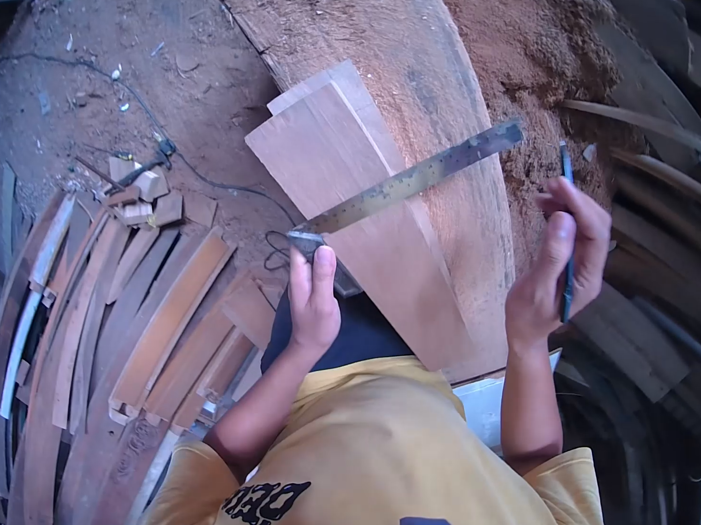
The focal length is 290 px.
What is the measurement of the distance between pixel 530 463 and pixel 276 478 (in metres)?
0.334

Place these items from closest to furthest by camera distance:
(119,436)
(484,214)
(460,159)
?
(460,159) < (484,214) < (119,436)

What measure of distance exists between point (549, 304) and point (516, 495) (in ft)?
0.593

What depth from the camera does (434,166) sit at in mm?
247

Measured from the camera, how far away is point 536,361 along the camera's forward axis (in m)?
0.239

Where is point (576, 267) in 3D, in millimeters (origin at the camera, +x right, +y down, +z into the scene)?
(174, 3, 176)

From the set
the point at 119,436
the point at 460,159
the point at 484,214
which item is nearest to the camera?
the point at 460,159

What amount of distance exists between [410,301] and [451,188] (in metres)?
0.150

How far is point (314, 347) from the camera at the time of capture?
326 millimetres

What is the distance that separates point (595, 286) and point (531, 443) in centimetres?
24.0

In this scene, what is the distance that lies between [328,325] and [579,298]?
0.825 ft

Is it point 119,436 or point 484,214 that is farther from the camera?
point 119,436

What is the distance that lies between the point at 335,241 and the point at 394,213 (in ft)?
0.222

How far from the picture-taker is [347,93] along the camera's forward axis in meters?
0.235

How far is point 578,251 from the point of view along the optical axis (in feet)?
0.567

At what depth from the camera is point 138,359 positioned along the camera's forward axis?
0.873 m

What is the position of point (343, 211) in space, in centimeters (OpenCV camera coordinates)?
(-0.6, -4.8, 27.7)

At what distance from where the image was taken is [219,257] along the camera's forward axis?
1.147m

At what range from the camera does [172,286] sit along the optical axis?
1.023 metres

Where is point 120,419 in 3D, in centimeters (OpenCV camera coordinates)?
(-88.9, 60.9, 75.1)

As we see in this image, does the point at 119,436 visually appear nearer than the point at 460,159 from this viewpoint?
No

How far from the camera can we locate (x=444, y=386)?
1.657 ft
